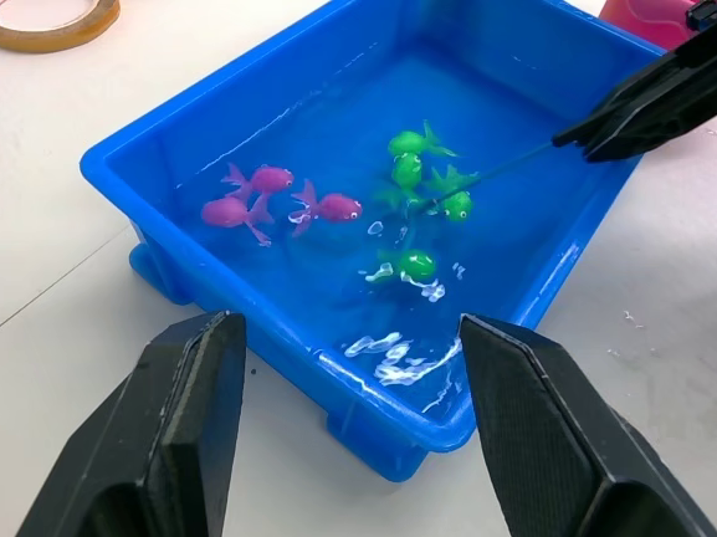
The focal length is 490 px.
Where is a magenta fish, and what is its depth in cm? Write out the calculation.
Pixel: (226, 211)
Opposite edges: (203, 220), (271, 220)
Apparent size = 271 - 203 = 68 px
Actual size ≈ 3.7 cm
Depth = focal length × actual size / apparent size = 490 × 3.7 / 68 = 26.7 cm
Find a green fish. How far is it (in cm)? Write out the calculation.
Pixel: (406, 173)
Opposite edges: (406, 153), (406, 189)
Apparent size = 189 - 153 = 36 px
Actual size ≈ 2.2 cm
Depth = focal length × actual size / apparent size = 490 × 2.2 / 36 = 29.9 cm
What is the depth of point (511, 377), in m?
0.076
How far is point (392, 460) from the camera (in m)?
0.212
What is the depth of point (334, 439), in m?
0.227
